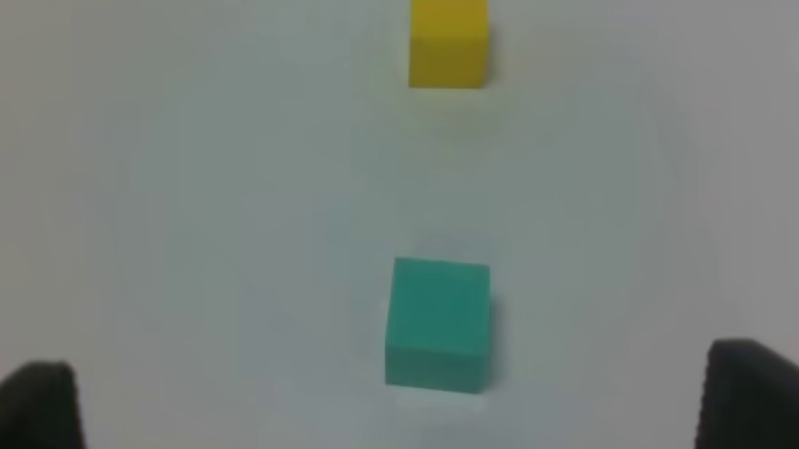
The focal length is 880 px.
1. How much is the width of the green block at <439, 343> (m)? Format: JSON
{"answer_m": 0.039}
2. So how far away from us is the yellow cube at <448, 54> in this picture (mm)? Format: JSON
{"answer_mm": 439}
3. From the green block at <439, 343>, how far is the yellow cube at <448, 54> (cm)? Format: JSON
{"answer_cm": 16.1}
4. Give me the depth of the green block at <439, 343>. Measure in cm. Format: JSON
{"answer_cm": 33.6}
